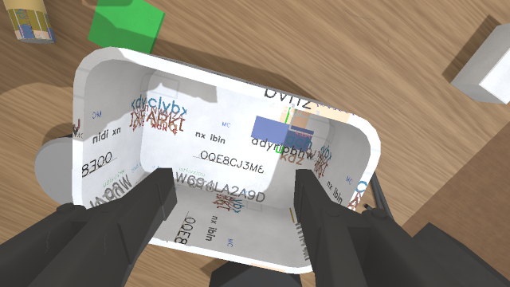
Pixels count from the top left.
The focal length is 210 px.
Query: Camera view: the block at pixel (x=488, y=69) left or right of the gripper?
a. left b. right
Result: b.
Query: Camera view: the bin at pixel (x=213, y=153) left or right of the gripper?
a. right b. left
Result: b.
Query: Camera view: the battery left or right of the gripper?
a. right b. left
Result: b.
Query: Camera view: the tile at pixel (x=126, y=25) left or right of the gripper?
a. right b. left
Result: b.
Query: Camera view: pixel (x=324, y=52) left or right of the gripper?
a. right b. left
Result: a.
